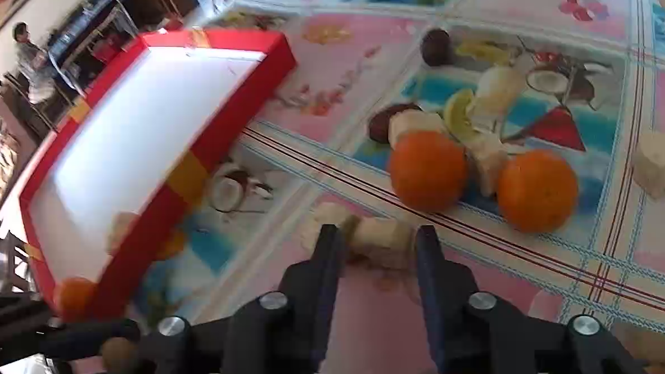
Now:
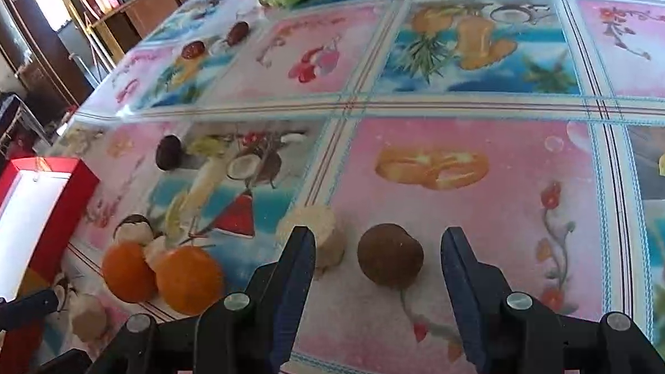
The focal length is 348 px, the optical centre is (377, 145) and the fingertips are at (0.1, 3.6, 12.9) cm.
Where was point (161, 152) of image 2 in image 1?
[430, 44]
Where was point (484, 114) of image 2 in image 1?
out of view
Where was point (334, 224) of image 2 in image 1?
out of view
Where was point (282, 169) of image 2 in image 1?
[596, 94]
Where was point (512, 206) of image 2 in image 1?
out of view
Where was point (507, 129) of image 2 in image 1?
out of view
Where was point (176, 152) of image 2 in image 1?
[446, 48]
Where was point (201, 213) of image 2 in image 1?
[504, 118]
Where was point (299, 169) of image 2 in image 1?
[616, 98]
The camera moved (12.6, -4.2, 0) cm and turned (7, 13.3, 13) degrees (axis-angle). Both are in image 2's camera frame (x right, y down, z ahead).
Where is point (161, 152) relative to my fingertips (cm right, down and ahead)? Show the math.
Match in image 1: (430, 44)
Lens distortion: too large to triangulate
Depth ≈ 21.2 cm
Right of the camera ≈ -15.3 cm
Down from the camera ≈ 0.5 cm
Offset = (right, down, depth) − fingertips = (-15.3, 0.5, 21.2) − (0.1, 3.6, 12.9) = (-15.4, -3.1, 8.3) cm
Between the fingers? no
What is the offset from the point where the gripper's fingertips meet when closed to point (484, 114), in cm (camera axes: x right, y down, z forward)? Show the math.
Match in image 1: out of view, so can't triangulate
Depth ≈ 17.6 cm
Right of the camera ≈ 5.6 cm
Down from the camera ≈ -1.6 cm
Offset = (right, down, depth) − fingertips = (5.6, -1.6, 17.6) − (0.1, 3.6, 12.9) = (5.5, -5.2, 4.7) cm
Between the fingers? no
